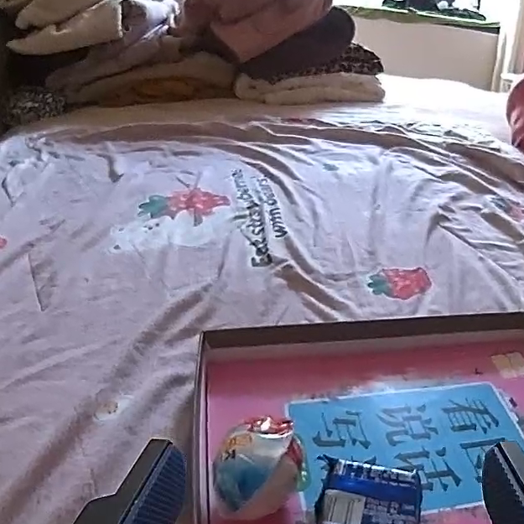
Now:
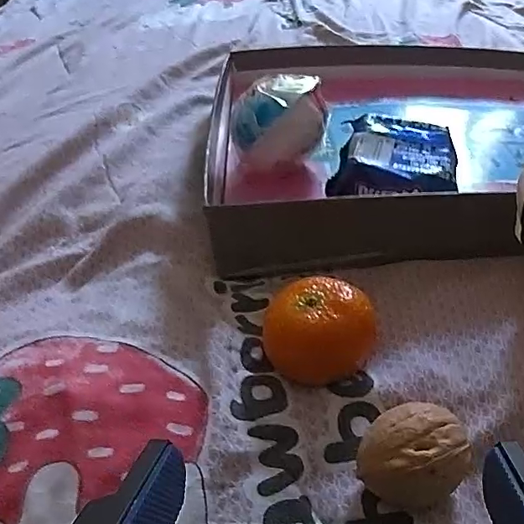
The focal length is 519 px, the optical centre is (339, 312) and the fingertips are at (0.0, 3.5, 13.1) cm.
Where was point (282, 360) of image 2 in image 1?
out of view
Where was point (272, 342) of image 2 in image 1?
out of view
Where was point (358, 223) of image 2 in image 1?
out of view
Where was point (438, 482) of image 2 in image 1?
out of view
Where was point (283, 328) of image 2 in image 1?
out of view
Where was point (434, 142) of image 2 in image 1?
[401, 497]
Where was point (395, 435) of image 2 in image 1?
out of view
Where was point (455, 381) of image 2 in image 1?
out of view
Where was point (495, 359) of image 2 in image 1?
out of view
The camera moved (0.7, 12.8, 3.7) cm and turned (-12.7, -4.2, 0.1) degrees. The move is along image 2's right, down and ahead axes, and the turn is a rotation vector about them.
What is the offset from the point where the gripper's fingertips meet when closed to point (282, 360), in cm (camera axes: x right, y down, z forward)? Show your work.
Match in image 1: out of view, so can't triangulate
Depth ≈ 17.6 cm
Right of the camera = (x − centre x) × depth ÷ focal length = (282 − 339) × 17.6 ÷ 519 = -1.9 cm
Down from the camera = (y − centre y) × depth ÷ focal length = (360 − 312) × 17.6 ÷ 519 = 1.6 cm
From the fingertips = (right, down, depth) − fingertips = (-1.9, 1.6, 17.6) − (0.0, 3.5, 13.1) = (-1.9, -1.9, 4.5) cm
Would closing now pinch that exact spot? no
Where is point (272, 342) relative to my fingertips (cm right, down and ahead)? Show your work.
Match in image 1: out of view, so can't triangulate
Depth ≈ 17.6 cm
Right of the camera = (x − centre x) × depth ÷ focal length = (272 − 339) × 17.6 ÷ 519 = -2.3 cm
Down from the camera = (y − centre y) × depth ÷ focal length = (342 − 312) × 17.6 ÷ 519 = 1.0 cm
From the fingertips = (right, down, depth) − fingertips = (-2.3, 1.0, 17.6) − (0.0, 3.5, 13.1) = (-2.3, -2.5, 4.5) cm
Would closing now pinch that exact spot? no
